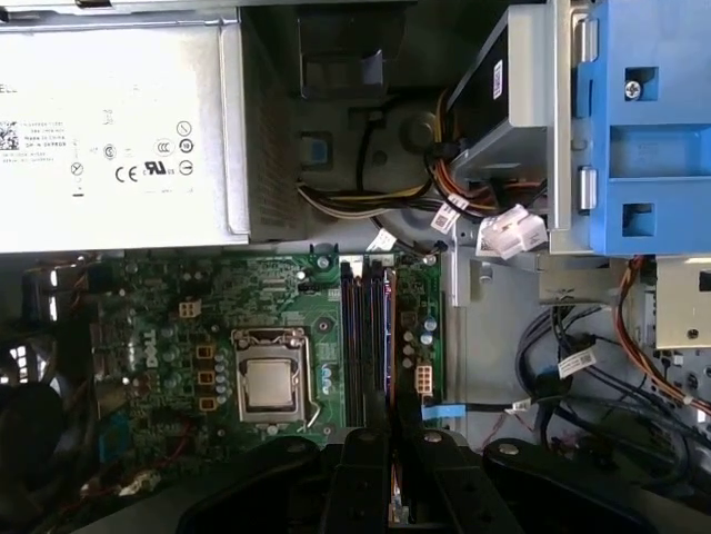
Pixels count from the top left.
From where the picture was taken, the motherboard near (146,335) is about 30.5 cm away.
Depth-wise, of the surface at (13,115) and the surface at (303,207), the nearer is the surface at (13,115).
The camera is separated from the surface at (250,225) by 15.7 cm.
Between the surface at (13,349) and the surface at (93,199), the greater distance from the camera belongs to the surface at (13,349).
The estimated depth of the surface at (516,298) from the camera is 31.7 cm.
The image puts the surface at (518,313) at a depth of 31.8 cm.
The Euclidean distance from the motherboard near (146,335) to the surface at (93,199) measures 17.4 cm.
